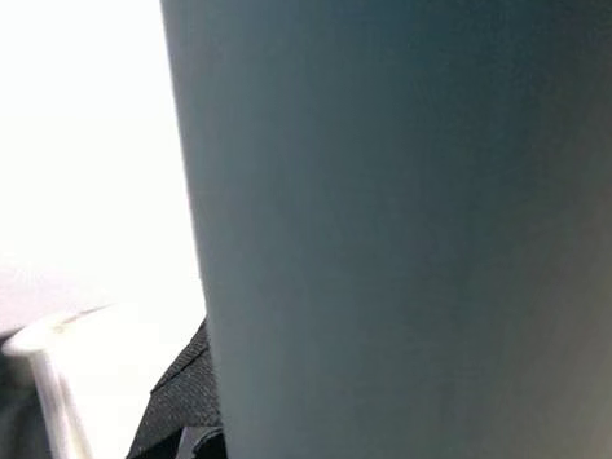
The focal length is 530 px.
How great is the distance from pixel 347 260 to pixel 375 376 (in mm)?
13

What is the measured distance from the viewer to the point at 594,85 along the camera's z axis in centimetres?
4.2

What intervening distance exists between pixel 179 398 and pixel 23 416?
13.97 inches

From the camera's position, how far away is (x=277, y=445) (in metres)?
0.062

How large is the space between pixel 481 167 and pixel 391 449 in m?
0.032

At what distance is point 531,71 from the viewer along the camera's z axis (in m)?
0.041

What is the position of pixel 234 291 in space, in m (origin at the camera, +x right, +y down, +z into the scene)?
(-0.008, 0.007, 0.057)

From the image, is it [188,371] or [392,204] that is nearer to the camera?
[392,204]

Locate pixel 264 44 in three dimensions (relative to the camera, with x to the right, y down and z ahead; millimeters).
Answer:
(-4, -16, 45)

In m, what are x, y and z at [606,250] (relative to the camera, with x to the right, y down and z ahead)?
(0.027, 0.002, 0.045)

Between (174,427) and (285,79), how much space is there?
0.156 ft

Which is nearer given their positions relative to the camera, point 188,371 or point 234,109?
point 234,109

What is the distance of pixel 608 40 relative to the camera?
4.1cm

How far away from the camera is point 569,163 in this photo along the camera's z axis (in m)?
0.043

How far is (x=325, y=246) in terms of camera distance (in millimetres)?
48

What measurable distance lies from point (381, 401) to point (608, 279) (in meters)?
0.025

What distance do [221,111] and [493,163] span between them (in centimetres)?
2.5

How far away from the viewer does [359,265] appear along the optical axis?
0.157 ft

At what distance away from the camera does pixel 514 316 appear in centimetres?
4.7

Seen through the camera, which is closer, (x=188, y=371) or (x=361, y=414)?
(x=361, y=414)

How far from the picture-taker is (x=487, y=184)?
4.4 cm
